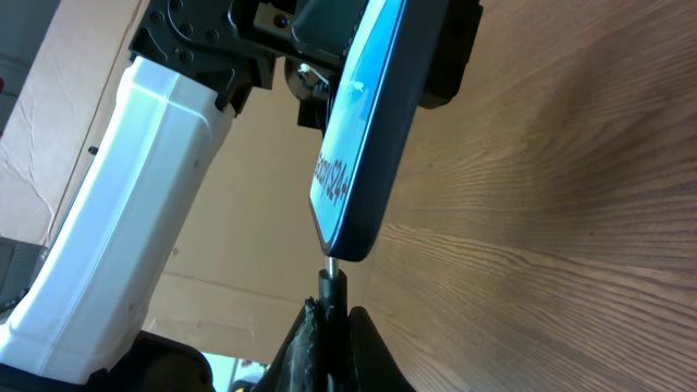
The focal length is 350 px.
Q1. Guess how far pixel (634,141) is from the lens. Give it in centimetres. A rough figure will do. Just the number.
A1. 28

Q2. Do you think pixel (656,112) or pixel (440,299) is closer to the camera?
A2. pixel (656,112)

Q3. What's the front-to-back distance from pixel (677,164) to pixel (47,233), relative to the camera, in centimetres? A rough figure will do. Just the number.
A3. 47

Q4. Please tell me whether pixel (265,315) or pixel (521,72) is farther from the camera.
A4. pixel (265,315)

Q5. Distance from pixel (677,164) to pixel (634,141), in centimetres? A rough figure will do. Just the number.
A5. 4

